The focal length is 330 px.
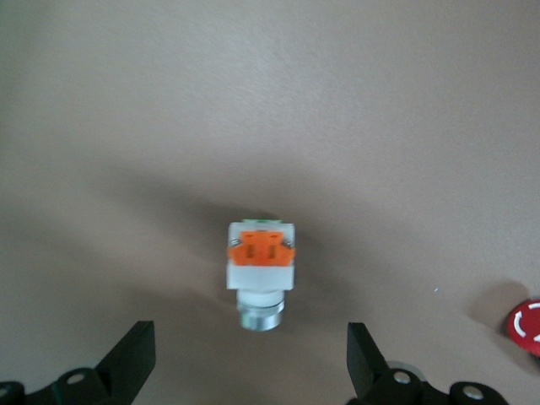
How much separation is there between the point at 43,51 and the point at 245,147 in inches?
5.01

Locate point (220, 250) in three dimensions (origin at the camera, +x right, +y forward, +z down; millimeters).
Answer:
(-34, 211, 28)

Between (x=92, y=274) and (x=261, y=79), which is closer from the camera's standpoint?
(x=261, y=79)

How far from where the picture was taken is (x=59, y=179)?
0.658ft

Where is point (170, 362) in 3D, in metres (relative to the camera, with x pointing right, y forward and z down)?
(-0.072, 0.227, 0.109)

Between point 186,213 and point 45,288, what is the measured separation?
0.359 ft

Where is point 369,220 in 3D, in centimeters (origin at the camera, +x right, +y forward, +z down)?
(6.2, 20.9, 0.9)

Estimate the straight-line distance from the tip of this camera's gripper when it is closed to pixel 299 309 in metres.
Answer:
0.064

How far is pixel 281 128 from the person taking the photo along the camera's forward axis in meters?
0.196

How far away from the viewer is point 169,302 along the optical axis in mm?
218

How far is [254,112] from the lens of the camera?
0.637 ft

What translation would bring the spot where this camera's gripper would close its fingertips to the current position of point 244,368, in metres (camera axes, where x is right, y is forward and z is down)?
(-0.010, 0.065, 0.052)

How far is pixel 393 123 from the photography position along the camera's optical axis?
0.645 feet

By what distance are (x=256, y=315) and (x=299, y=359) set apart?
0.189 feet

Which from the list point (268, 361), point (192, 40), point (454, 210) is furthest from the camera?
point (268, 361)

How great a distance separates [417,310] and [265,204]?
0.127 meters

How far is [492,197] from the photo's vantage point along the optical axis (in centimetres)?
20.7

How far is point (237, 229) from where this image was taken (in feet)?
0.625

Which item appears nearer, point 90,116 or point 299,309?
point 90,116

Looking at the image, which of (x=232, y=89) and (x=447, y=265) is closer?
(x=232, y=89)

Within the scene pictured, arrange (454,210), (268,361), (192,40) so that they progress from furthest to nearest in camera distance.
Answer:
(268,361) > (454,210) > (192,40)

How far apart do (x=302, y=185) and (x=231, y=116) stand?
60 millimetres

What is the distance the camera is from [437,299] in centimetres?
22.1

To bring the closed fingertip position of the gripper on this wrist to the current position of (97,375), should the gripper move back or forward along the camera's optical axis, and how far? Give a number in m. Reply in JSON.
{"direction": "back", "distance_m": 0.057}

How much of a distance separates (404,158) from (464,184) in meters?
0.043

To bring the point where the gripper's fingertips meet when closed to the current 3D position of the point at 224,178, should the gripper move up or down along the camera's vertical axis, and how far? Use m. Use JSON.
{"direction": "up", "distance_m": 0.079}

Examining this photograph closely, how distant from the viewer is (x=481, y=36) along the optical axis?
0.187 meters
